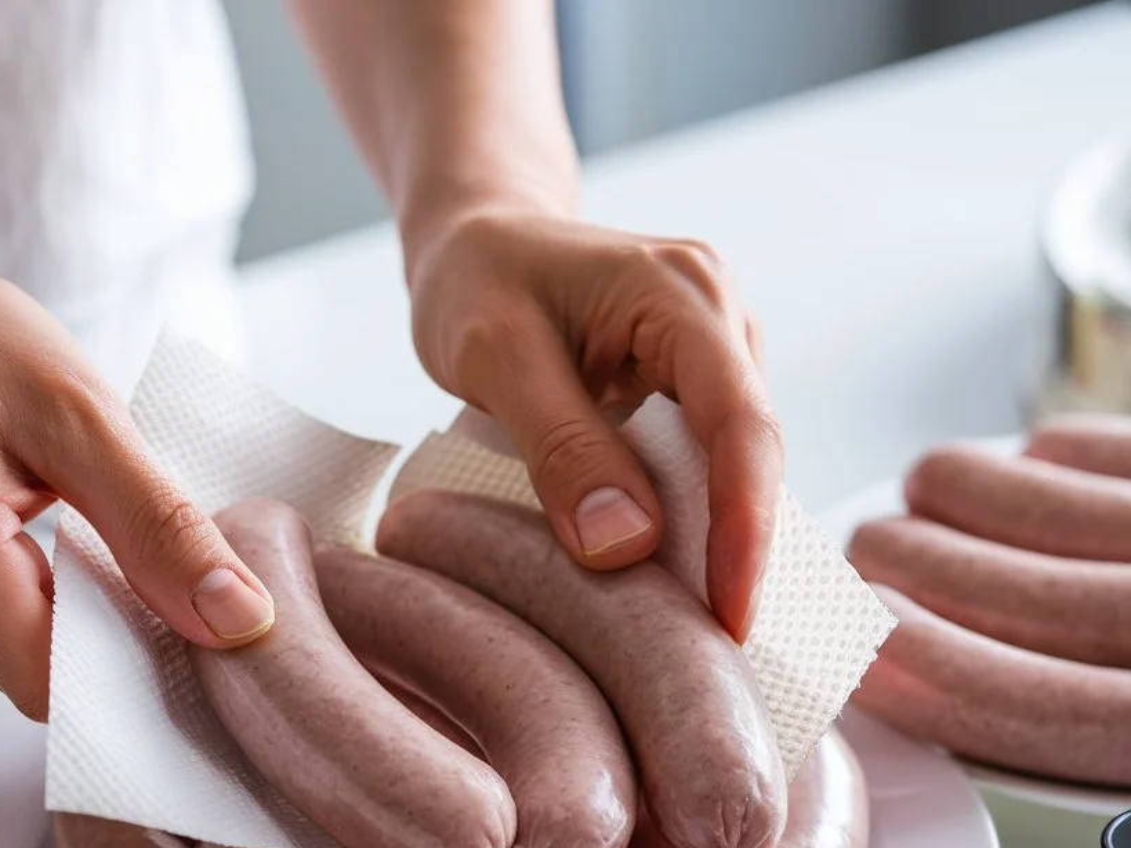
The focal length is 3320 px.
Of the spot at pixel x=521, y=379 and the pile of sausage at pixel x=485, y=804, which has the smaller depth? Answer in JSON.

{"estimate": "pile of sausage at pixel x=485, y=804"}

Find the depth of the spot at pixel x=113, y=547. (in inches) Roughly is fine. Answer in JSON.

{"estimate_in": 36}

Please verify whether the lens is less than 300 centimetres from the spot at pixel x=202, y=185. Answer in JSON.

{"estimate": true}

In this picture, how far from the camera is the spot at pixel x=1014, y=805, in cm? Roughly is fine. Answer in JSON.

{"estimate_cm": 104}

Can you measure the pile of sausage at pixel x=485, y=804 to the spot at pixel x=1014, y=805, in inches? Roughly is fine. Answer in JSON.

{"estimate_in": 10}

